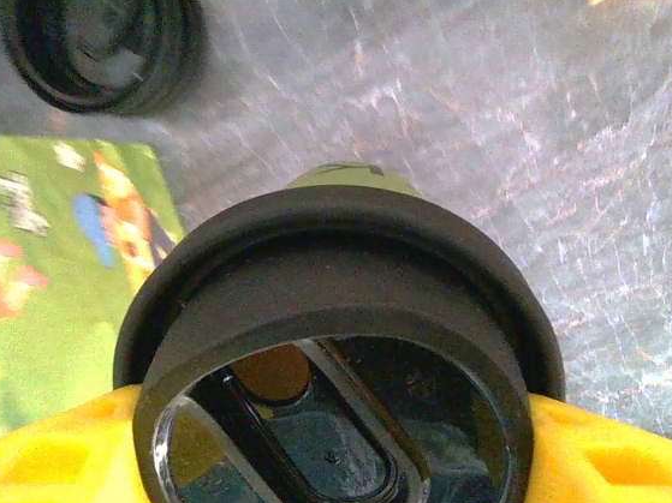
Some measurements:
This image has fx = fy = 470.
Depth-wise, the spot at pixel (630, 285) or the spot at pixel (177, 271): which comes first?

The nearer one is the spot at pixel (177, 271).

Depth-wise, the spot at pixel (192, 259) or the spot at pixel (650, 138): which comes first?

The nearer one is the spot at pixel (192, 259).

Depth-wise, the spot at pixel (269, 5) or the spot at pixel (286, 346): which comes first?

The nearer one is the spot at pixel (286, 346).

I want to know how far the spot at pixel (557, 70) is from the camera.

I'd say 0.259 m.

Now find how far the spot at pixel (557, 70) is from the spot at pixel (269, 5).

Somewhere around 0.169 m.

